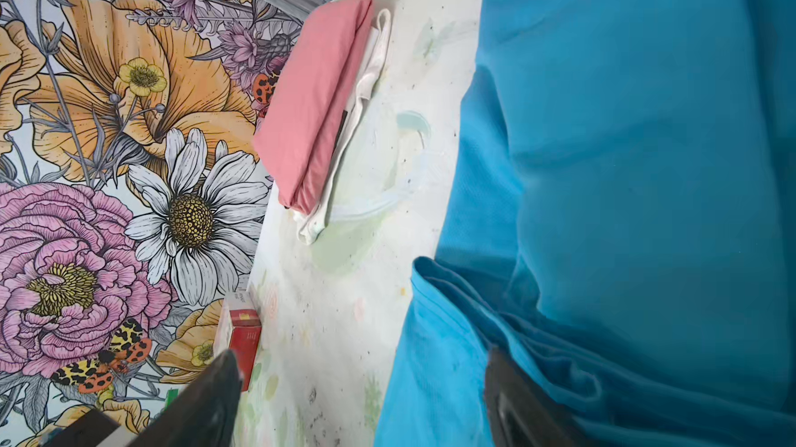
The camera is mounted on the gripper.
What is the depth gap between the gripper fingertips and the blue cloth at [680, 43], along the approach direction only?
0.052 m.
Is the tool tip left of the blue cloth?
Yes.
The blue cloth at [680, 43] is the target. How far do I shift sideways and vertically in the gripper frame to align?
Right 0.109 m, then up 0.083 m.
